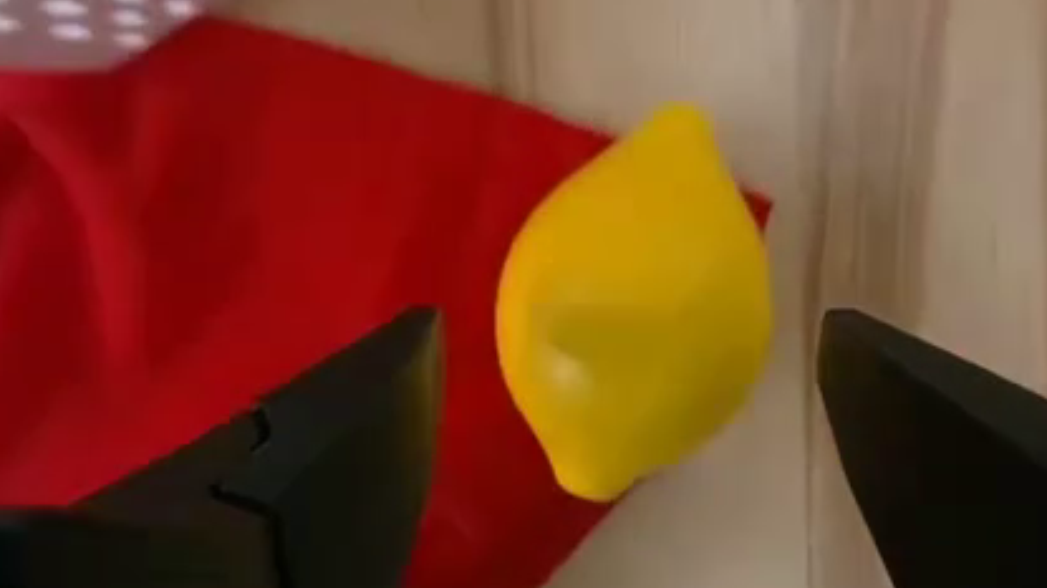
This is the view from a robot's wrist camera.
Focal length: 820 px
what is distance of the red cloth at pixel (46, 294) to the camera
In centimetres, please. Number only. 15.8
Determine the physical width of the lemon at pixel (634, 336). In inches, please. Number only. 1.9
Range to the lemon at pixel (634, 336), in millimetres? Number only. 120
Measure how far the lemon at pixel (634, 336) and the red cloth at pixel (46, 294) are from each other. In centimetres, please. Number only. 11.7
